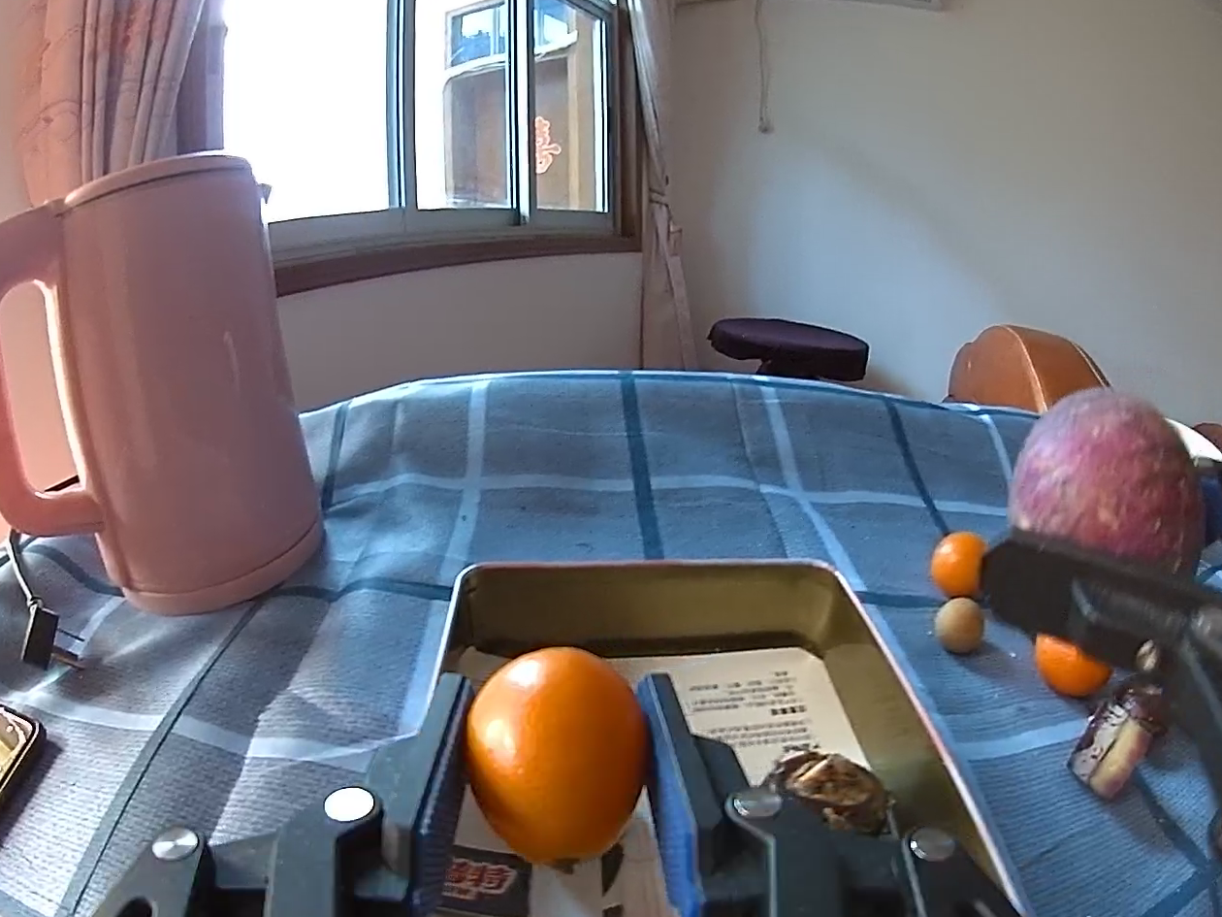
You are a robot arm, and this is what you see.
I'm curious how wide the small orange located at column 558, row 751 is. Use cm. 3.1 centimeters
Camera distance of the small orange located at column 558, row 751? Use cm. 9.0 centimeters
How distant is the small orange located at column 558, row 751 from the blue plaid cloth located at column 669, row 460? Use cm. 29.8 centimeters
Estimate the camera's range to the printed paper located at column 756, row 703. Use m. 0.216 meters
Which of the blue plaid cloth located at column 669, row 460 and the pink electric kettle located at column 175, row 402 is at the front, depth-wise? the pink electric kettle
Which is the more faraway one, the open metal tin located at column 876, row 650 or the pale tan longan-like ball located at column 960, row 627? the pale tan longan-like ball
